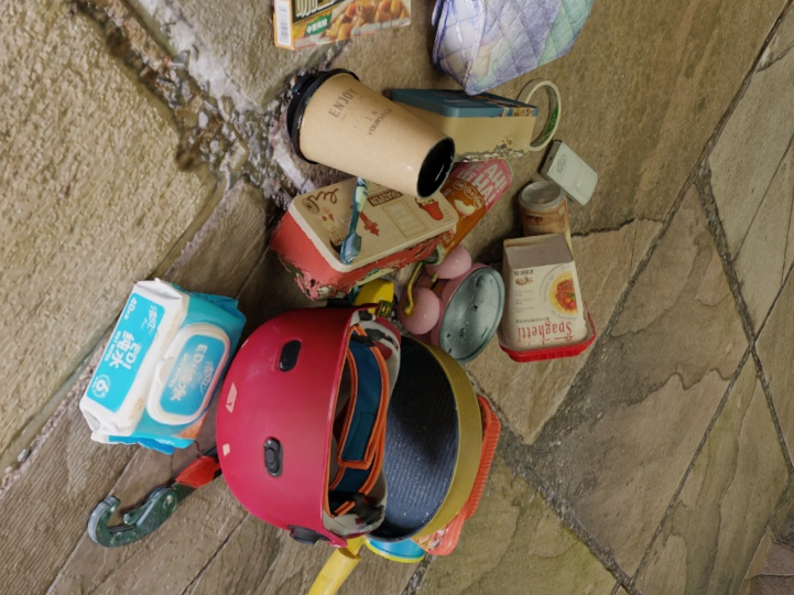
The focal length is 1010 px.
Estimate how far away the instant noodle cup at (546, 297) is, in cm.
121.0
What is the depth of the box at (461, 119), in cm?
103.1
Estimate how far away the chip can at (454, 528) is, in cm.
115.9
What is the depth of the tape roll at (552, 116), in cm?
121.0
